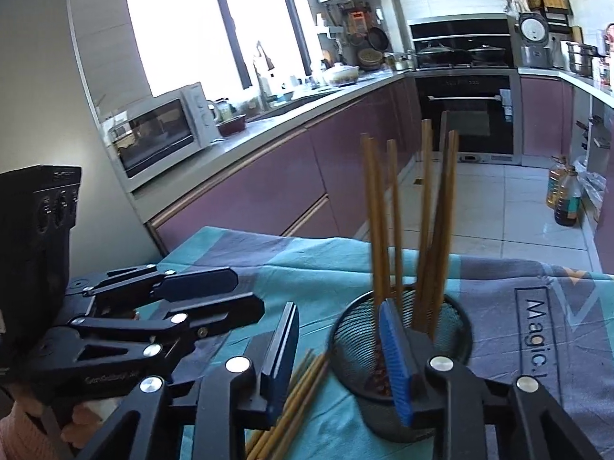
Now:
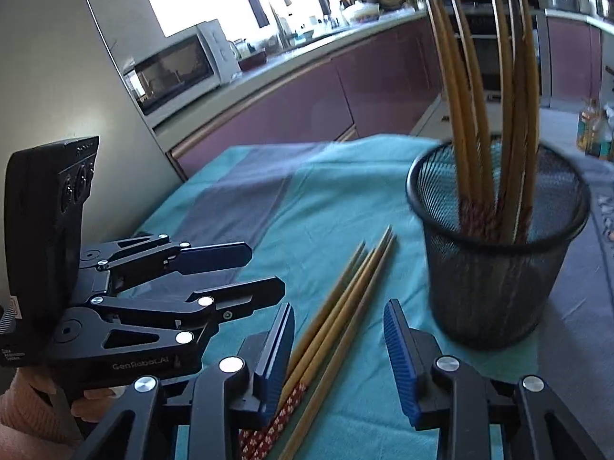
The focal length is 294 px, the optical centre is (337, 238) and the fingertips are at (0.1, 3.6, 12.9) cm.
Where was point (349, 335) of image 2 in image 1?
[295, 427]
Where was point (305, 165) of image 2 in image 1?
[269, 264]
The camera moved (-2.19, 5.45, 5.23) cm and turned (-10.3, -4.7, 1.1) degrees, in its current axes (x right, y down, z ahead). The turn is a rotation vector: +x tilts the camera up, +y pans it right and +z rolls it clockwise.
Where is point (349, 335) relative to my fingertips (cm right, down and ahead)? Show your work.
Same point in image 1: (295, 427)
Lens distortion: too large to triangulate
Depth by eye ≈ 18.4 cm
Right of the camera ≈ 0.8 cm
Down from the camera ≈ 6.3 cm
From the fingertips = (right, down, depth) - fingertips = (0.8, 6.3, 18.4) - (0.1, 3.6, 12.9) = (0.7, 2.7, 5.5) cm
Between the fingers? no
